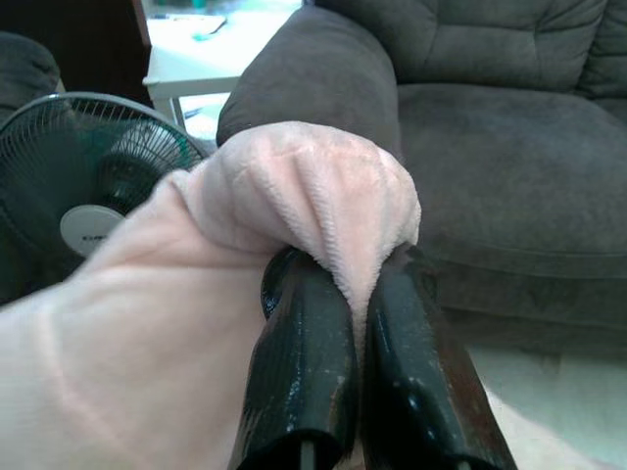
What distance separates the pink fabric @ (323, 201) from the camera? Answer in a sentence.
From where the picture was taken, the pink fabric @ (323, 201) is about 7.3 centimeters away.

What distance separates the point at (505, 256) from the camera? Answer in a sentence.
From where the picture was taken, the point at (505, 256) is about 60.3 centimeters away.

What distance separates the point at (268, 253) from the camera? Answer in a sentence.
From where the picture was taken, the point at (268, 253) is about 10.7 centimeters away.

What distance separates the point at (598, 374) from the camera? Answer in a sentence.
From where the picture was taken, the point at (598, 374) is about 87.3 centimeters away.

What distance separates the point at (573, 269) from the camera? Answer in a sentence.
From where the picture was taken, the point at (573, 269) is about 60.5 centimeters away.

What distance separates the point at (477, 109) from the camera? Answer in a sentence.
From where the picture was taken, the point at (477, 109) is about 78.7 centimeters away.

